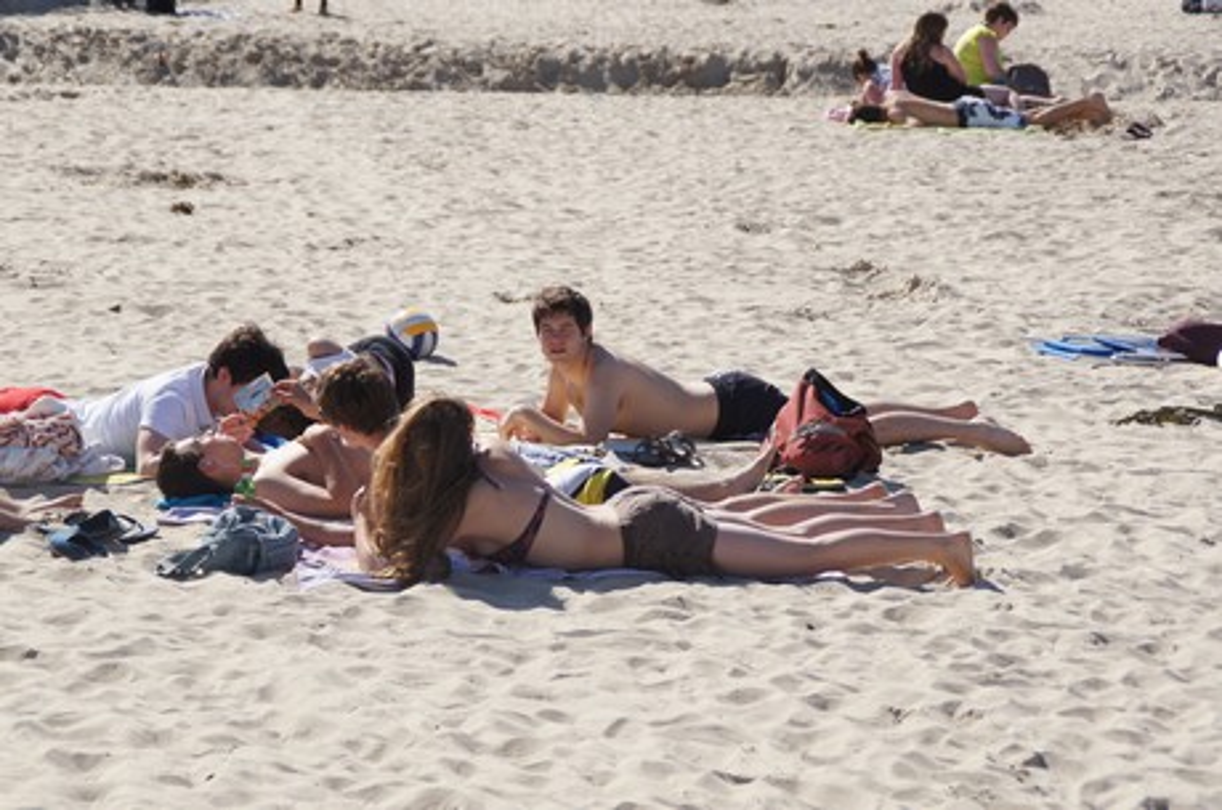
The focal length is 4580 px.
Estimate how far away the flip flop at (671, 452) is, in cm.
1536.5
